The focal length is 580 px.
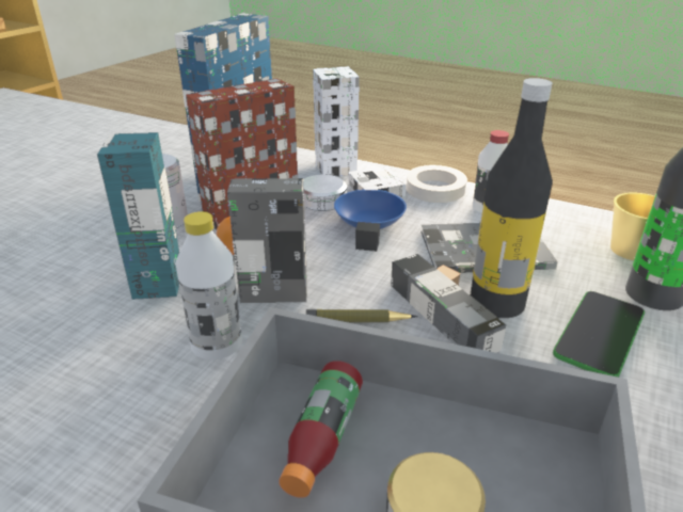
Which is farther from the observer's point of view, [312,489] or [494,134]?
[494,134]

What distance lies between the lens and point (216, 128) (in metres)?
0.871

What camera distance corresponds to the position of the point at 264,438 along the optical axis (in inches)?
23.27

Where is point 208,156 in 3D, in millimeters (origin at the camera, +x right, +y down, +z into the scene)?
(-204, -153, 884)

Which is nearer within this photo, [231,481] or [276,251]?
[231,481]

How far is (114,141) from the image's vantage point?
712 millimetres

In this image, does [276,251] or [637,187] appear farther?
[637,187]

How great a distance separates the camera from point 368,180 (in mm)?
1058

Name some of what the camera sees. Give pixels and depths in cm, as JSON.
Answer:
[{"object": "marker", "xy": [360, 315], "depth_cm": 74.4}, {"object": "block", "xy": [367, 236], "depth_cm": 88.9}, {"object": "box", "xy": [335, 121], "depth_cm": 107.2}]

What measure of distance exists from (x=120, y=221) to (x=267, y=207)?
0.191 metres

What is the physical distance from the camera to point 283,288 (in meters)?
0.777

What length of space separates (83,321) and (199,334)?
0.189 meters

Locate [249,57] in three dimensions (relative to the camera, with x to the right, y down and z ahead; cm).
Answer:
(-15.9, -34.3, 99.1)

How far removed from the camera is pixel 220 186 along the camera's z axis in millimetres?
920

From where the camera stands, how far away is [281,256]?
749mm

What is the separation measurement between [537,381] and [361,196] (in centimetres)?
51.4

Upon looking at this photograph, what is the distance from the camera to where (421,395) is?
2.108 feet

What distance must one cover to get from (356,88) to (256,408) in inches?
25.43
